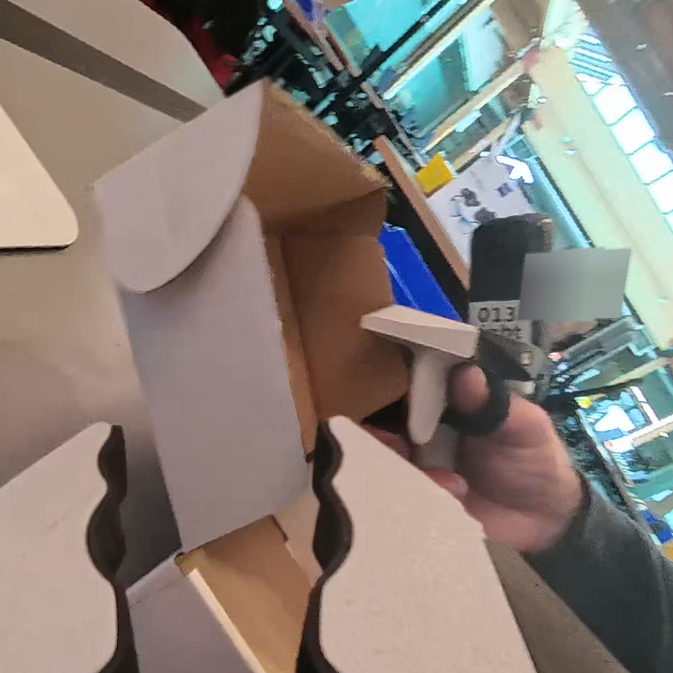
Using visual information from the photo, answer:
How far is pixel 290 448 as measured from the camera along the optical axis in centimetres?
15.1

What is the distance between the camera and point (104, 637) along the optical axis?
0.063m

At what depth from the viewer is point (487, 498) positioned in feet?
1.156

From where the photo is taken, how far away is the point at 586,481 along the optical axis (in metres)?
0.386

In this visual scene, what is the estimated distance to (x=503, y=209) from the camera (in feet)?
6.612

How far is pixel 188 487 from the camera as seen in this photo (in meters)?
0.160

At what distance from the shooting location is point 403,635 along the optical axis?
0.234 ft

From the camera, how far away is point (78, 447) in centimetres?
10.4
